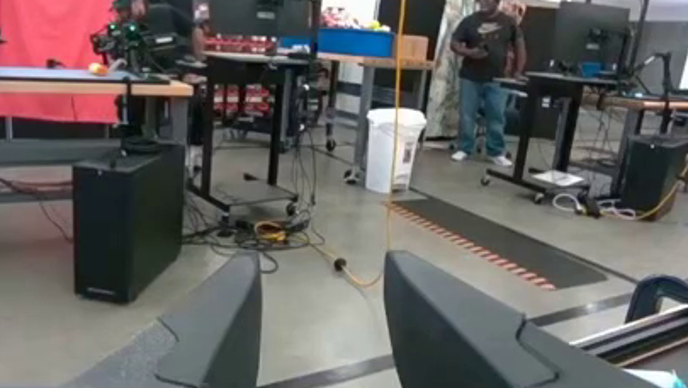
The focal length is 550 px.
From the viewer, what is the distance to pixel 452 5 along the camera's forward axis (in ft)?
18.971

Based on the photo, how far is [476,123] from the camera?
5434 mm

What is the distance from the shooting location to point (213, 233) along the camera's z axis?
3.025 meters

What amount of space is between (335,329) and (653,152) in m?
3.274

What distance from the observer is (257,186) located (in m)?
3.650

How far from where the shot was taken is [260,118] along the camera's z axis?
4683 millimetres

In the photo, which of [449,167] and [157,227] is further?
[449,167]

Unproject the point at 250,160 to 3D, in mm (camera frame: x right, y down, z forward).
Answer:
(-748, -263, 4311)

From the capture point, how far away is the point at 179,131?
2769 mm

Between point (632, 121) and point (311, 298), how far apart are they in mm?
3533

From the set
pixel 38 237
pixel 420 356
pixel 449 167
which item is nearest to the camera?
pixel 420 356

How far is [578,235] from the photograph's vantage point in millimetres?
3826

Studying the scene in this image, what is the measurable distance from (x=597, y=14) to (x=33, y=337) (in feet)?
14.165

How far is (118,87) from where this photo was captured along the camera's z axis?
243.1 centimetres

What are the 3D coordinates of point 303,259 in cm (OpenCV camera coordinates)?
(-21.9, 33.7, 286.1)

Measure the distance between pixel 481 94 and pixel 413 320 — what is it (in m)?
5.369

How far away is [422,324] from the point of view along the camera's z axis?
0.088m

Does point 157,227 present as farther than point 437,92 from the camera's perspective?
No

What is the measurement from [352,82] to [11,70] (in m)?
3.044

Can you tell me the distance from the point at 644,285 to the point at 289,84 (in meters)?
2.881

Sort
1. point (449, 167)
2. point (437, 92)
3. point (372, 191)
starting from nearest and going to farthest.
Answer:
point (372, 191), point (449, 167), point (437, 92)

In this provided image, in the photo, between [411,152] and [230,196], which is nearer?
[230,196]

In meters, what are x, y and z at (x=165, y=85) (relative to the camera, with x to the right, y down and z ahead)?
(-0.848, -0.512, 2.520)
